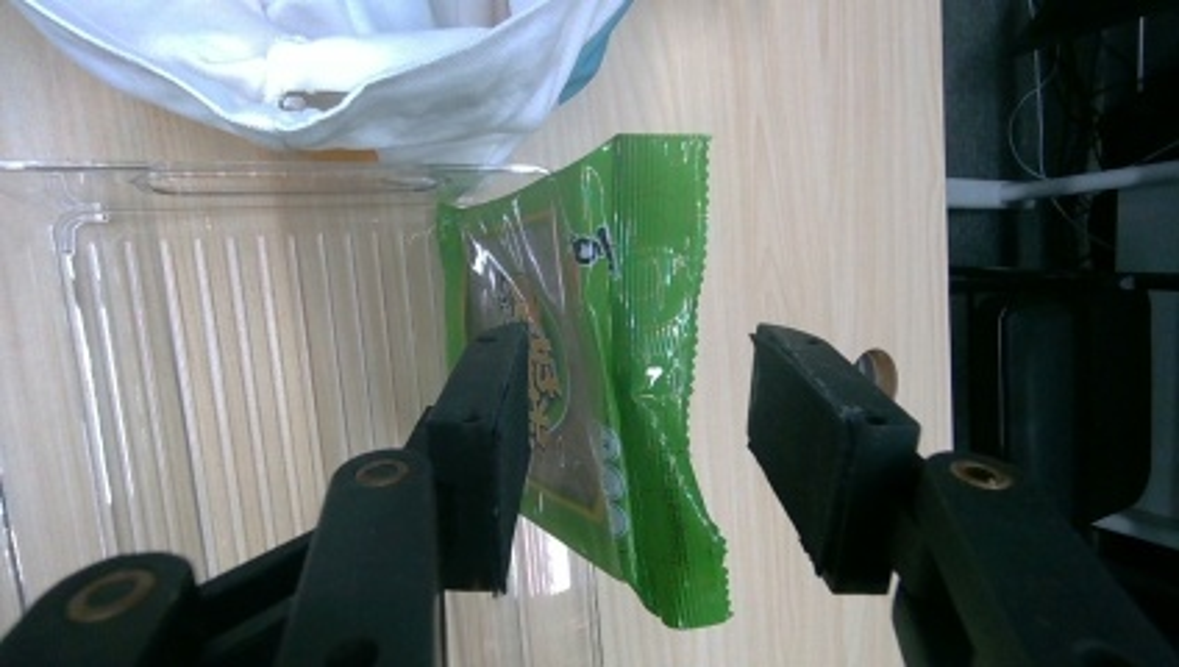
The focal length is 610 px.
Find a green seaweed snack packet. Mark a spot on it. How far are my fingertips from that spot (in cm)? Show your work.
Where the fingertips would meet: at (636, 368), depth ≈ 11.2 cm
Green seaweed snack packet: at (571, 257), depth ≈ 14.5 cm
Ahead = object depth - fingertip depth = 14.5 - 11.2 = 3.3 cm
Right of the fingertips ≈ -1.3 cm
Down from the fingertips ≈ -2.5 cm
Straight-line distance = √(ahead² + right² + down²) = √(3.3² + (-1.3)² + (-2.5)²) = 4.3 cm
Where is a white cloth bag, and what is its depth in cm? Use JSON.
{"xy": [424, 79], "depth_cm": 15.4}
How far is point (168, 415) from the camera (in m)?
0.22
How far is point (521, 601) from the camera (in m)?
0.29
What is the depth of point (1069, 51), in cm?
153.2
